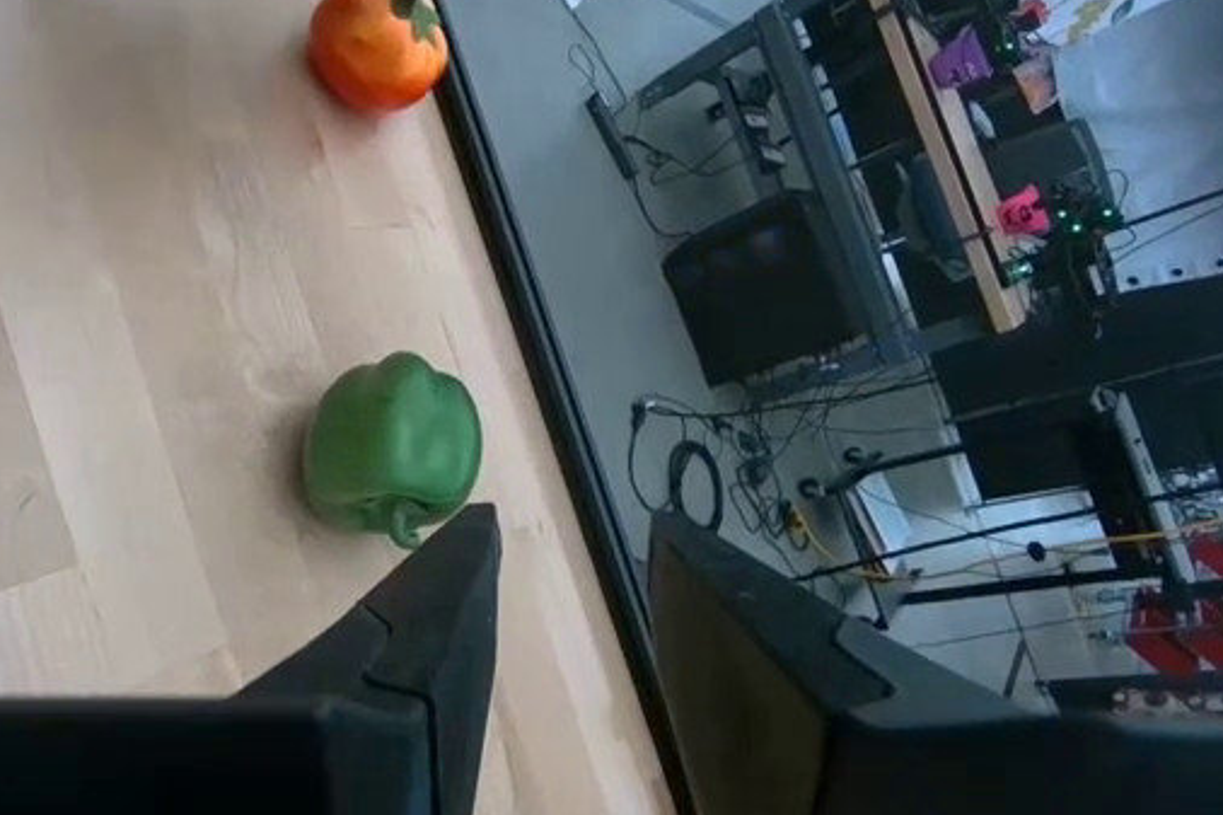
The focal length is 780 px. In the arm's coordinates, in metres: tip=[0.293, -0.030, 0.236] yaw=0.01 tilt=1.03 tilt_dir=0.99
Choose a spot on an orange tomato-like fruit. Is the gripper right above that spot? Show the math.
Orange tomato-like fruit: at (375, 49)
Spot straight below the gripper: (62, 674)
Gap right in the image ~ 0.075 m
Gap up in the image ~ 0.333 m
Image right, in the arm's axes = (cos(yaw), sin(yaw)) = (cos(0.01), sin(0.01)) = (1.000, 0.010)
Image up, in the arm's axes = (-sin(yaw), cos(yaw)) = (-0.010, 1.000)
Move = gap right * image right + gap up * image up = 0.075 * (1.000, 0.010) + 0.333 * (-0.010, 1.000) = (0.072, 0.334) m
Target = tip + move = (0.293, -0.030) + (0.072, 0.334) = (0.365, 0.304) m
Distance to move = sqrt(0.072**2 + 0.334**2) = 0.342 m
Lined up (within 0.02 m)? 0.342 >= 0.02, so no
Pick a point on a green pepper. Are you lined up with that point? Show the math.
Green pepper: at (392, 446)
Spot straight below the gripper: (62, 674)
Gap right in the image ~ 0.095 m
Gap up in the image ~ 0.096 m
Image right, in the arm's axes = (cos(yaw), sin(yaw)) = (cos(0.01), sin(0.01)) = (1.000, 0.010)
Image up, in the arm's axes = (-sin(yaw), cos(yaw)) = (-0.010, 1.000)
Move = gap right * image right + gap up * image up = 0.095 * (1.000, 0.010) + 0.096 * (-0.010, 1.000) = (0.094, 0.097) m
Target = tip + move = (0.293, -0.030) + (0.094, 0.097) = (0.387, 0.067) m
Distance to move = sqrt(0.094**2 + 0.097**2) = 0.135 m
Lined up (within 0.02 m)? 0.135 >= 0.02, so no
